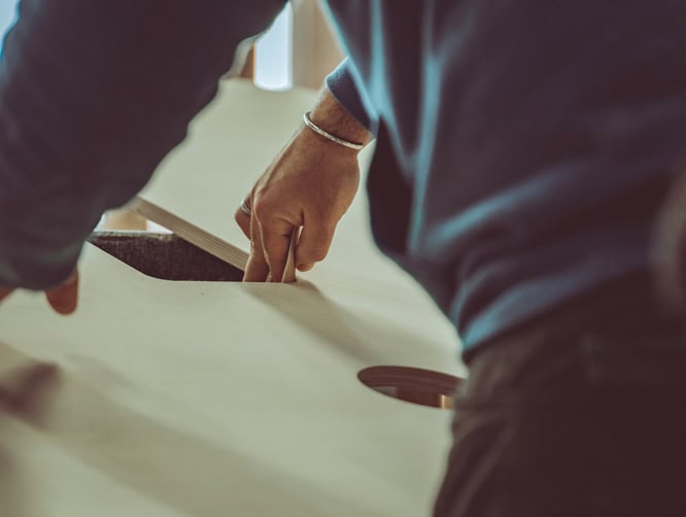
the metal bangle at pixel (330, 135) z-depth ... 44.5 in.
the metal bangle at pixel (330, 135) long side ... 2.5 in.
